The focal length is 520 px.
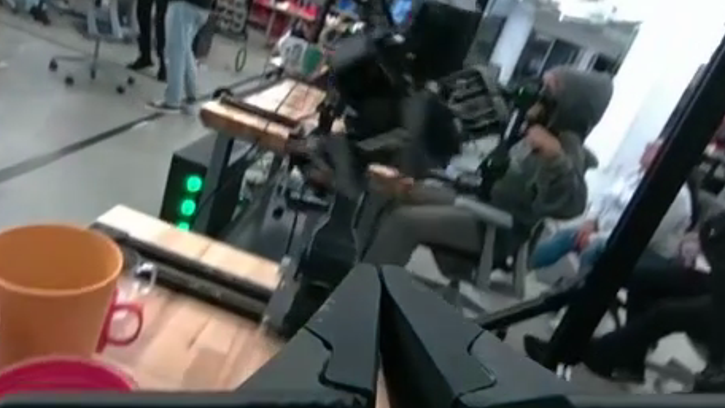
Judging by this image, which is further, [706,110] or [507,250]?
[507,250]

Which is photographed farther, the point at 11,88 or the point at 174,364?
the point at 11,88

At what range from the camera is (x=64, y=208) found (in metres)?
2.566

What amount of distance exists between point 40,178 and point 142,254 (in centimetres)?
242.1

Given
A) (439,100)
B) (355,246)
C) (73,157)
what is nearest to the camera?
(439,100)

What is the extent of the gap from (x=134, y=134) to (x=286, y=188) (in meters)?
1.519

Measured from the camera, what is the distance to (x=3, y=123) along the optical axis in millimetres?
3219

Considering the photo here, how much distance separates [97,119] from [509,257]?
10.355 feet

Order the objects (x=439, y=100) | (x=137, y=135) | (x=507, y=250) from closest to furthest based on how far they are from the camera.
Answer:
1. (x=439, y=100)
2. (x=507, y=250)
3. (x=137, y=135)

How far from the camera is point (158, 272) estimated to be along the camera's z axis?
80.0 centimetres

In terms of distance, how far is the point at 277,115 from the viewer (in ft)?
6.380

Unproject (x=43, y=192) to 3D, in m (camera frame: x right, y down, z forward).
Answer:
(-1.694, -0.059, 2.643)

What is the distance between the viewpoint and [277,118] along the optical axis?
1940 millimetres

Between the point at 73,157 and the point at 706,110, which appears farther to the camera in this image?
the point at 73,157

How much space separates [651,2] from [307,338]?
517.1 cm

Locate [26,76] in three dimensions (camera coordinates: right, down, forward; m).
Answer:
(-2.769, -1.047, 4.076)

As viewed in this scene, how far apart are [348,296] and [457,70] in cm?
37.6

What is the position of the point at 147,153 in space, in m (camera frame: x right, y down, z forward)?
(-1.522, -0.359, 3.559)

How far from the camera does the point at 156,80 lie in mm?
5168

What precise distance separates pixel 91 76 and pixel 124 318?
15.543ft

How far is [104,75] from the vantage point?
190.91 inches

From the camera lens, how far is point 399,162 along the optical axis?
0.458 meters

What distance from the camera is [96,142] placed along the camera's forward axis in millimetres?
3452
